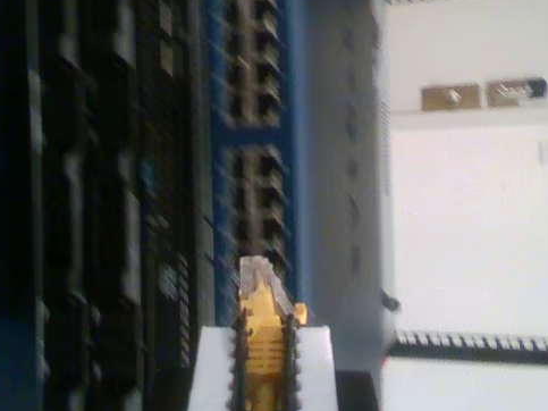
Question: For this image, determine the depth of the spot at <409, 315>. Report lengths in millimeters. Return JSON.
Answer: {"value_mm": 1040}

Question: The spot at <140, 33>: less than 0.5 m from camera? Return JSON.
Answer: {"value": true}

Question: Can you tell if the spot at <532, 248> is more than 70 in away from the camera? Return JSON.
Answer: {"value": true}

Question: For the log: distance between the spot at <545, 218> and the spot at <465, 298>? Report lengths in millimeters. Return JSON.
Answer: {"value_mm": 461}

